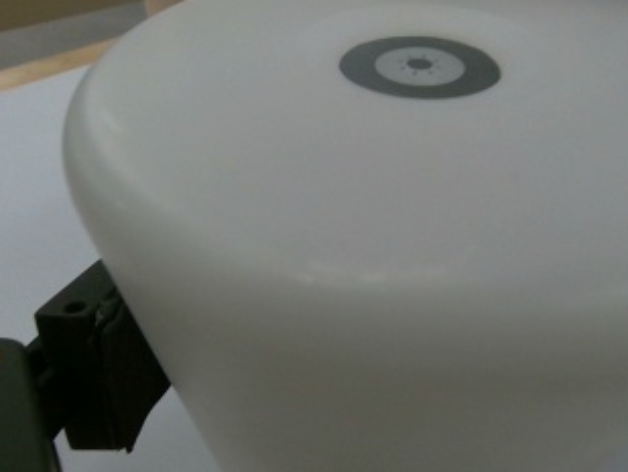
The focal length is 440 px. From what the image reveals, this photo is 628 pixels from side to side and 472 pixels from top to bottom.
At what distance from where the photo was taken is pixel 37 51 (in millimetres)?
1404

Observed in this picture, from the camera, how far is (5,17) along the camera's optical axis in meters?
1.299

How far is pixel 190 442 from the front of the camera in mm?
157

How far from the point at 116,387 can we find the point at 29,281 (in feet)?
0.540

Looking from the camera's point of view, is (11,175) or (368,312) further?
(11,175)

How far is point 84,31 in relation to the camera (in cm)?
147.0

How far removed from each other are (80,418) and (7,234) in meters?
0.194

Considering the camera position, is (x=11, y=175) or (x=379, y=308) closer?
(x=379, y=308)

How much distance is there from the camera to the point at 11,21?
1315 mm

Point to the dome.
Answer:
(419, 253)

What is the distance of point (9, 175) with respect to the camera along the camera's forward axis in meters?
0.266

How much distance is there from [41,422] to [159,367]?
0.092 feet

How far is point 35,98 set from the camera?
1.097 feet

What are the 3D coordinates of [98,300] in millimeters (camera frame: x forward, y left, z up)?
(75, 35, -11)

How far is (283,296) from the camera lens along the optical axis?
48 millimetres

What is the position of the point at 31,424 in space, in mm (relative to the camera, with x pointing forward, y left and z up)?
(56, 35, -23)
